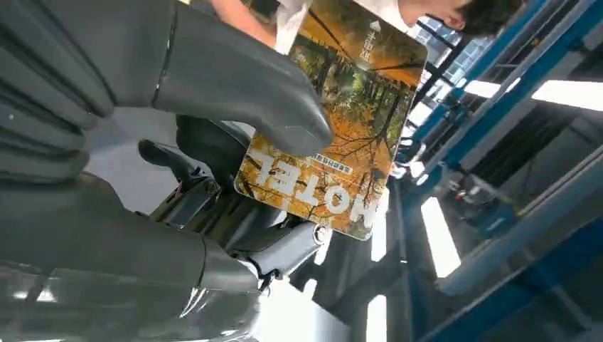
Q: I need the depth offset of the surface at column 530, row 87 relative to the surface at column 547, row 122, please. Measure in metres.
A: roughly 0.65 m
Q: Give me the direct distance from the surface at column 530, row 87 to the surface at column 562, row 251. Measure in metres.
A: roughly 2.81 m
Q: Tell which is farther away: the surface at column 571, row 161 or the surface at column 544, row 63.
A: the surface at column 544, row 63
Q: how far is the surface at column 559, row 39 from the surface at column 515, row 152 in real life
Measure in metres.
A: roughly 1.45 m
Q: Judging by depth only, is the surface at column 559, row 39 nearer to the viewer than the surface at column 562, row 251?
A: no
